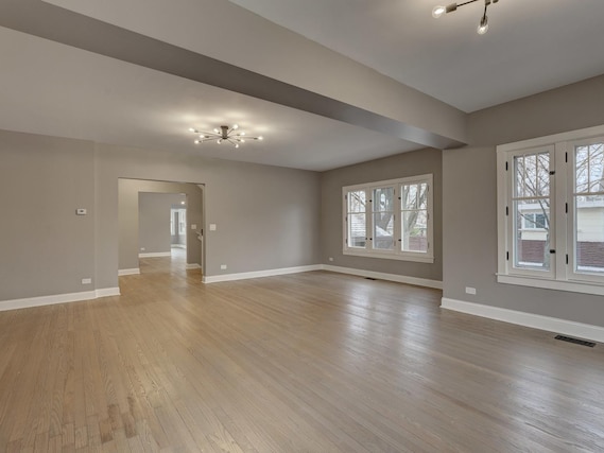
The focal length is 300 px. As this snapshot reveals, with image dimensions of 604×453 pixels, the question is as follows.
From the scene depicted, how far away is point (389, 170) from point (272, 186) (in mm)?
2961

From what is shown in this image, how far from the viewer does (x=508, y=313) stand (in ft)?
13.0

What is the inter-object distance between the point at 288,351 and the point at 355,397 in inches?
40.0

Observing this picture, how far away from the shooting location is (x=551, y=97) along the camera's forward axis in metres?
3.59

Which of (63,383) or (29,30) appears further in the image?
(63,383)

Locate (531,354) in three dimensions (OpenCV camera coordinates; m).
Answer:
(2.27, 1.27, 2.96)

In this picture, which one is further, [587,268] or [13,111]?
[13,111]

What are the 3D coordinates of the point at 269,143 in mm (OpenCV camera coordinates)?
(-615, -1558, 5681)

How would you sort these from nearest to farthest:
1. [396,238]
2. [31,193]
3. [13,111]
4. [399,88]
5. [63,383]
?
[63,383] < [399,88] < [13,111] < [31,193] < [396,238]

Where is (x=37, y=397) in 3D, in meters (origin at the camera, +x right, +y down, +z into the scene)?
(-2.01, 1.30, 2.31)

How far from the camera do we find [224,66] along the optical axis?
2.13m

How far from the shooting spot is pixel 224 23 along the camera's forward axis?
6.81ft

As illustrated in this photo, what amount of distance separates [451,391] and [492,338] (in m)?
1.46

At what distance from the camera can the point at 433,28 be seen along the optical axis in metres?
2.40

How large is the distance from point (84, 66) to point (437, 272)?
622cm

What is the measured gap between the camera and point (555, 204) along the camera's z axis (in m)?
3.59

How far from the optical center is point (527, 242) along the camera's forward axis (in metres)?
3.90

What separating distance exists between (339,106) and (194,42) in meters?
1.40

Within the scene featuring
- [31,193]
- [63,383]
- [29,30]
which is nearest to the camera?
[29,30]

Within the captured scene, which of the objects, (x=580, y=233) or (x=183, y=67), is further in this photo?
(x=580, y=233)

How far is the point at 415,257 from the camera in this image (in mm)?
6403

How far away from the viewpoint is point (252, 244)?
24.8 ft

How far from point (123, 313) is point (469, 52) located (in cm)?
541
